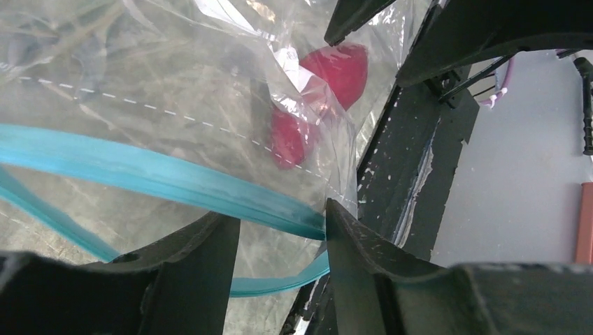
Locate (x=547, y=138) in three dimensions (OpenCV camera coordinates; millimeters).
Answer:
(422, -52, 500)

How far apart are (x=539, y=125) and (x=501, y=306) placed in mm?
602

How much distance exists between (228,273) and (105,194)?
0.336ft

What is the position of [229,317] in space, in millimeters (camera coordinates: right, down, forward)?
(-45, 100, 202)

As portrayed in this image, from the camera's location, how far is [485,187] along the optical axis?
37.9 cm

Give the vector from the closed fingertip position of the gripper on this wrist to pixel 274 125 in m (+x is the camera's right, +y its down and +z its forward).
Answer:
(-0.009, -0.050, 0.071)

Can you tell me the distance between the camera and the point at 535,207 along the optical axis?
1.466ft

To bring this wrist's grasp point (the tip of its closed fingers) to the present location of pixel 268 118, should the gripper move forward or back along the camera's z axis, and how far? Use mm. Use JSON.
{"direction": "forward", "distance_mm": 73}

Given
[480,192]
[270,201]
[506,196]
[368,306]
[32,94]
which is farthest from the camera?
[506,196]

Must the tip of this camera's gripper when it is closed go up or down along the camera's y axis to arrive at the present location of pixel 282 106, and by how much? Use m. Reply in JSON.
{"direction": "up", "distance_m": 0.063}

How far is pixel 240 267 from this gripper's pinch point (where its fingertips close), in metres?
0.086

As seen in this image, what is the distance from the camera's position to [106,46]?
7.14 inches

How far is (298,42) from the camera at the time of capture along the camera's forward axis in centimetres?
23.5

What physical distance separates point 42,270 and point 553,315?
57 mm

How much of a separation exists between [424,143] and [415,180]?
0.046m

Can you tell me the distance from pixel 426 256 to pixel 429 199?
0.193ft

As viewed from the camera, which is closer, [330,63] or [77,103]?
[77,103]

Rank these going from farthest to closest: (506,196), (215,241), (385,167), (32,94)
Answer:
(506,196) > (385,167) > (32,94) > (215,241)

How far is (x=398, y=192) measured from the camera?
0.978 ft

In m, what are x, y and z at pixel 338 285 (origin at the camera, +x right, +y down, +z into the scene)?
(0.015, 0.039, 0.102)

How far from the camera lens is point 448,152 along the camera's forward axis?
0.344m

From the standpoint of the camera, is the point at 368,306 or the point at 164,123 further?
the point at 164,123

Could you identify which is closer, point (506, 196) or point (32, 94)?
point (32, 94)

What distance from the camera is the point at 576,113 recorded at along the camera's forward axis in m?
0.584

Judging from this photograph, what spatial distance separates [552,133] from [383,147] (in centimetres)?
41.7

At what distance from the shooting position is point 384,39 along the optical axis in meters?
0.315

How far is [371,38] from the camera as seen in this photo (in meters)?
0.305
